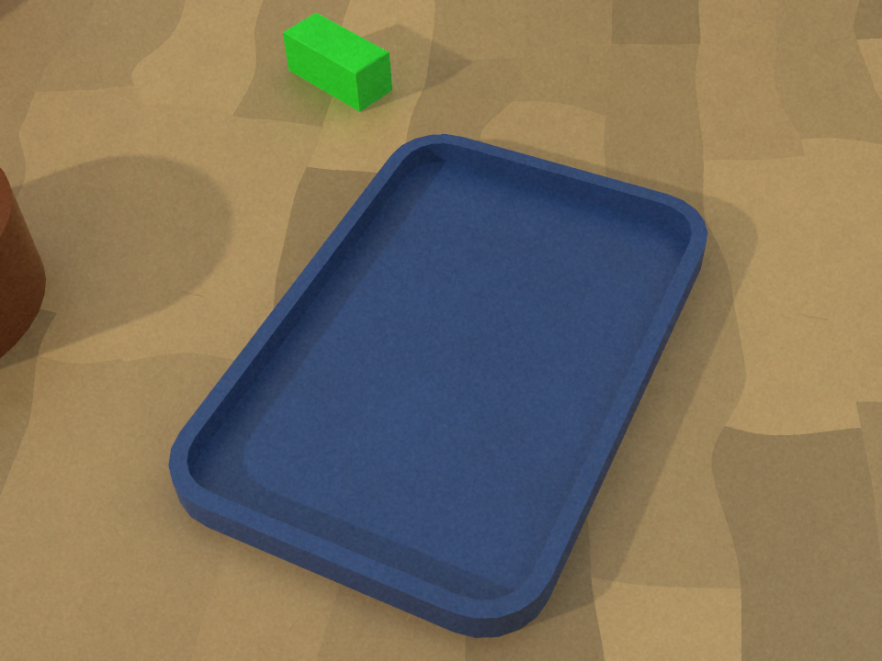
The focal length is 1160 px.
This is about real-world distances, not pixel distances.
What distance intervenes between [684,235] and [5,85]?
1.185 ft

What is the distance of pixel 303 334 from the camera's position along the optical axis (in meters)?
0.48

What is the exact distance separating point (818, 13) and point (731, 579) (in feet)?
1.17

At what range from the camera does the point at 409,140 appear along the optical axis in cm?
56.7

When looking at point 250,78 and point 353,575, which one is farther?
point 250,78

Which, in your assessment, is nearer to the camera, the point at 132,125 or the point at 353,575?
the point at 353,575

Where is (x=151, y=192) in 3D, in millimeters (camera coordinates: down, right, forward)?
(-66, -138, 548)

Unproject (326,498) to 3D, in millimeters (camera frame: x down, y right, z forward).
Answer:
(62, -42, 428)

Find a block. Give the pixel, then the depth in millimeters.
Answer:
(338, 61), 570 millimeters

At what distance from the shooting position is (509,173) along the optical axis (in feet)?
1.77

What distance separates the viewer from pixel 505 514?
0.42m

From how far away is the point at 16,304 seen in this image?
1.579 feet

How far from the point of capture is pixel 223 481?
43.5cm

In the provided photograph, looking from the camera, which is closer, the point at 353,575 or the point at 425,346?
the point at 353,575

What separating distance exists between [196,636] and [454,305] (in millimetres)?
174

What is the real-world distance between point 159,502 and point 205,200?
0.17 meters

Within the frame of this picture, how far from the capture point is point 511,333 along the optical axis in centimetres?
47.8

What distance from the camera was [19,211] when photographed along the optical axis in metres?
0.49
